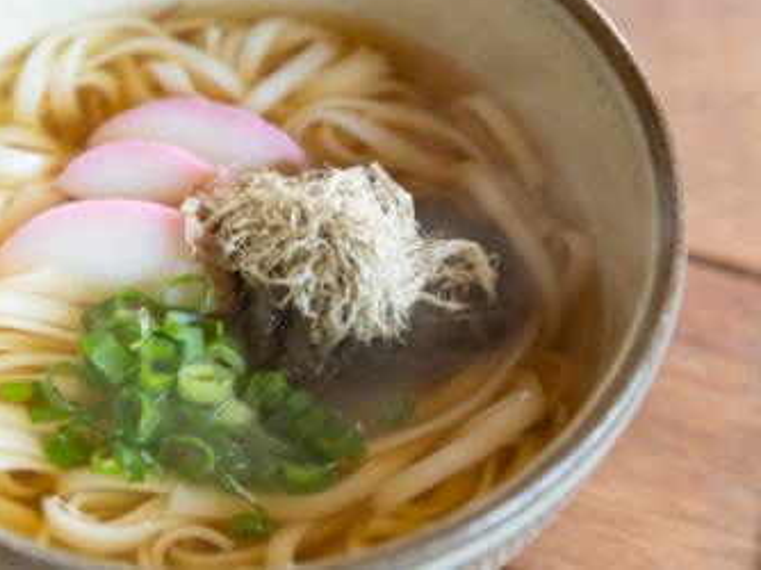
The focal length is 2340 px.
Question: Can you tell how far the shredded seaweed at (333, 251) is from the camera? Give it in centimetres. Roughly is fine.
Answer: 48

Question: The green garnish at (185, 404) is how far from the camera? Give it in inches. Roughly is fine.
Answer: 19

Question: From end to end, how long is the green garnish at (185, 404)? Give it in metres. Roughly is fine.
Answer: 0.07

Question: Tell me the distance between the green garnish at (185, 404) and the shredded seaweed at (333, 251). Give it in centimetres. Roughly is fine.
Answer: 4

